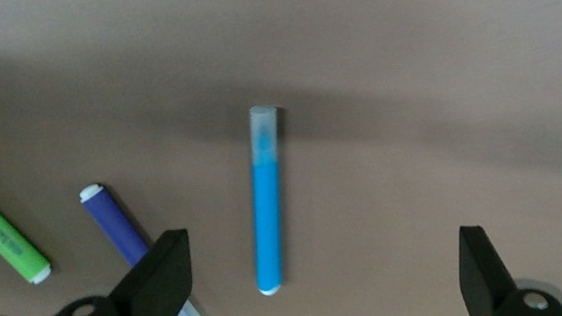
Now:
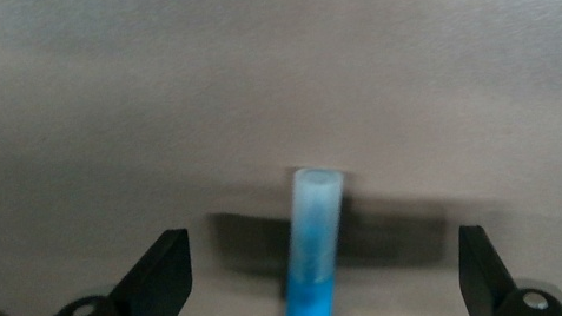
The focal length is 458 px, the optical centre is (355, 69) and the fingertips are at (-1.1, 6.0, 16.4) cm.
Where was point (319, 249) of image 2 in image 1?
[264, 147]
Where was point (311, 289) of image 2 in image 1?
[262, 169]
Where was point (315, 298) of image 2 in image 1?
[264, 174]
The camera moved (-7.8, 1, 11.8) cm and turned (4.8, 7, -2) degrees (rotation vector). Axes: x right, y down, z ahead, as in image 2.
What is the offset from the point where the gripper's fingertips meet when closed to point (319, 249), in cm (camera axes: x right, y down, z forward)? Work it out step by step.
Same point in image 1: (264, 147)
Lens distortion: small
Corrected for the turn = (264, 147) rotated by (-4.8, -7, 2) degrees = (198, 186)
Disparity in x = 198 − 319 = -121 px
Pixels from centre = 198 − 355 = -157 px
Depth = (focal length × move right − pixels from centre × move ahead) ÷ disparity = (458 × (-7.8) − (-157) × 11.8) ÷ (-121) = (-3572.4 − (-1852.6)) ÷ (-121) = -1719.8 ÷ (-121) = 14.2 cm
Right of the camera = (x − centre x) × depth ÷ focal length = (319 − 355) × 14.2 ÷ 458 = -1.1 cm
Down from the camera = (y − centre y) × depth ÷ focal length = (249 − 69) × 14.2 ÷ 458 = 5.6 cm
From the fingertips = (right, down, depth) − fingertips = (-1.1, 5.6, 14.2) − (-1.1, 6.0, 16.4) = (0.0, -0.4, -2.2) cm
If I closed now, would that point be between the fingertips? yes
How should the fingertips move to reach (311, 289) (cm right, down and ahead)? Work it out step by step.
Same point in image 1: (262, 169)
Lens distortion: small
Corrected for the turn = (262, 169) rotated by (-4.8, -7, 2) degrees = (195, 210)
Disparity in x = 195 − 311 = -116 px
Pixels from centre = 195 − 355 = -160 px
Depth = (focal length × move right − pixels from centre × move ahead) ÷ disparity = (458 × (-7.8) − (-160) × 11.8) ÷ (-116) = (-3572.4 − (-1888)) ÷ (-116) = -1684.4 ÷ (-116) = 14.5 cm
Right of the camera = (x − centre x) × depth ÷ focal length = (311 − 355) × 14.5 ÷ 458 = -1.4 cm
Down from the camera = (y − centre y) × depth ÷ focal length = (289 − 69) × 14.5 ÷ 458 = 7.0 cm
From the fingertips = (right, down, depth) − fingertips = (-1.4, 7.0, 14.5) − (-1.1, 6.0, 16.4) = (-0.3, 1.0, -1.9) cm
If I closed now, would that point be between the fingertips? yes
